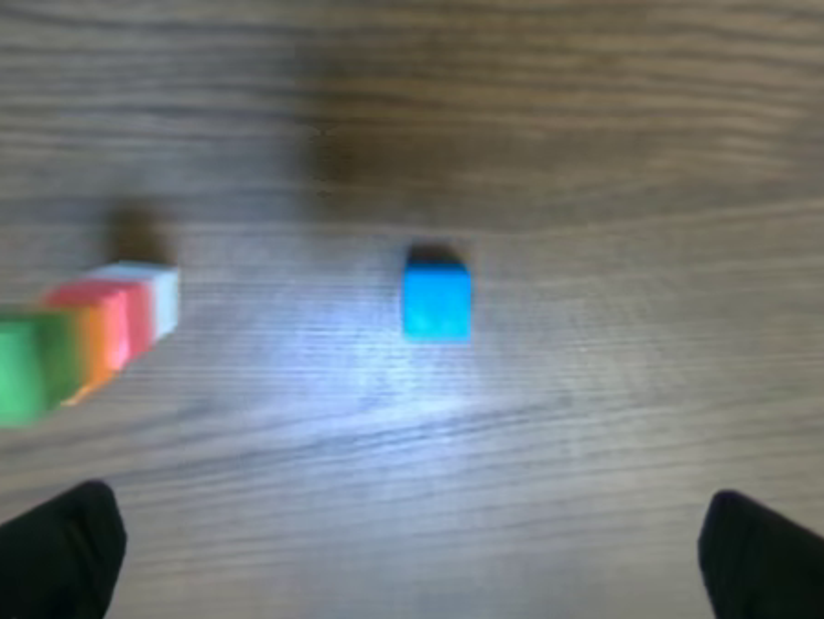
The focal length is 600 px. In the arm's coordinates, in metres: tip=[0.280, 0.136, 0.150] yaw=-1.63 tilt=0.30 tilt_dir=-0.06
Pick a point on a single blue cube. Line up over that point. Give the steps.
Single blue cube: at (434, 297)
Going straight down, the gripper lands at: (415, 346)
Gap right in the picture ≈ 0.007 m
Gap up in the picture ≈ 0.019 m
Picture right, in the arm's axes = (cos(yaw), sin(yaw)) = (cos(-1.63), sin(-1.63)) = (-0.059, -0.998)
Picture up, in the arm's axes = (-sin(yaw), cos(yaw)) = (0.998, -0.059)
Move = gap right · picture right + gap up · picture up = 0.007 · (-0.059, -0.998) + 0.019 · (0.998, -0.059) = (0.019, -0.008) m
Target = tip + move = (0.280, 0.136) + (0.019, -0.008) = (0.299, 0.128) m
Length of the move = √(0.019² + (-0.008)²) = 0.021 m
Already lined up (within 0.02 m)? 0.021 ≥ 0.02, so no
